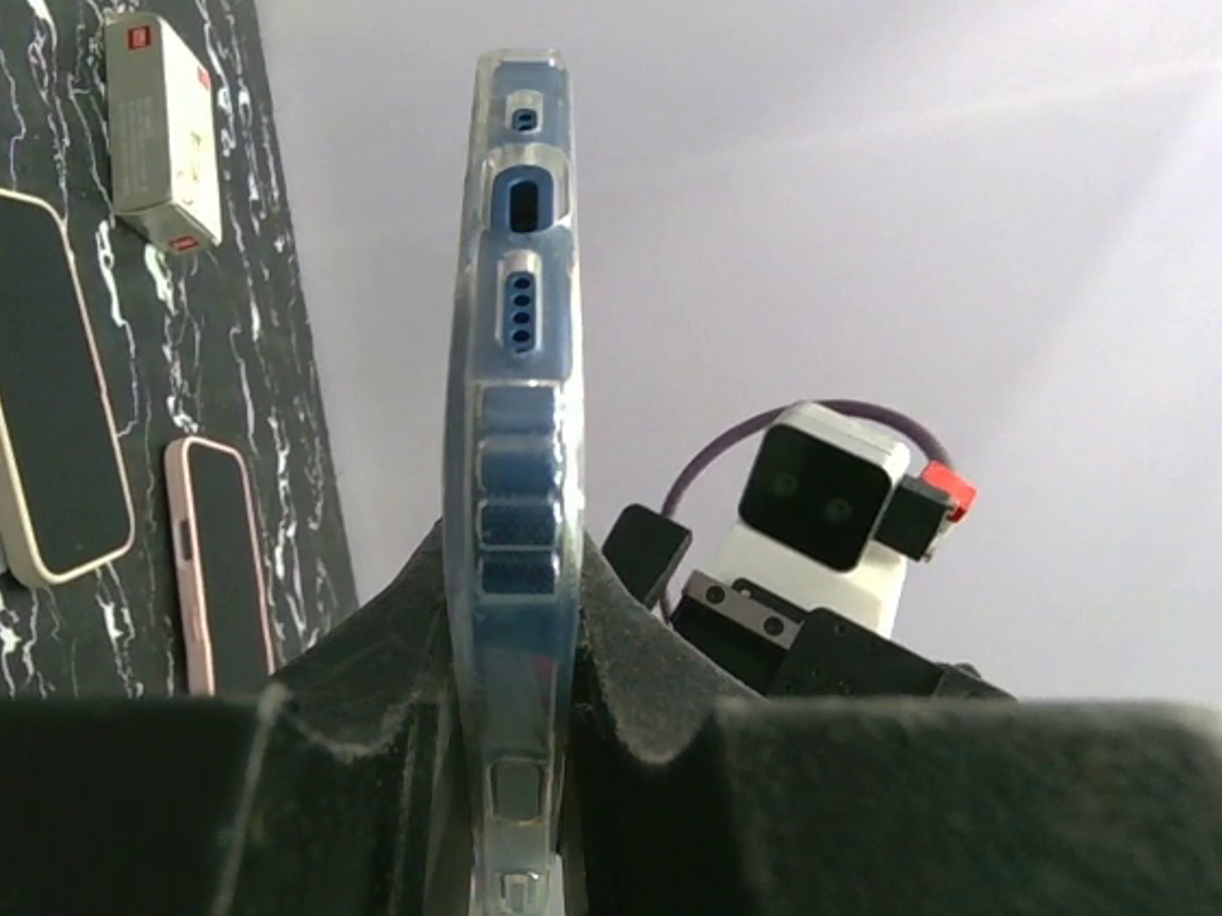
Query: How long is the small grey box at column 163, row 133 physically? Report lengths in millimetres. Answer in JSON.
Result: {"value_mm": 123}
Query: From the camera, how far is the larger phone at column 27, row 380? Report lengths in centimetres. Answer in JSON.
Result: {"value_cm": 35.2}
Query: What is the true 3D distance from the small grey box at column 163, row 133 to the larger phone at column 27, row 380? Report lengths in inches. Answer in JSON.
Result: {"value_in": 6.9}
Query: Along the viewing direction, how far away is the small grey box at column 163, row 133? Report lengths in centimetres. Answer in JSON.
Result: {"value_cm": 47.1}
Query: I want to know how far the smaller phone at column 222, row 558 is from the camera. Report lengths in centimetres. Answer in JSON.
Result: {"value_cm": 48.8}
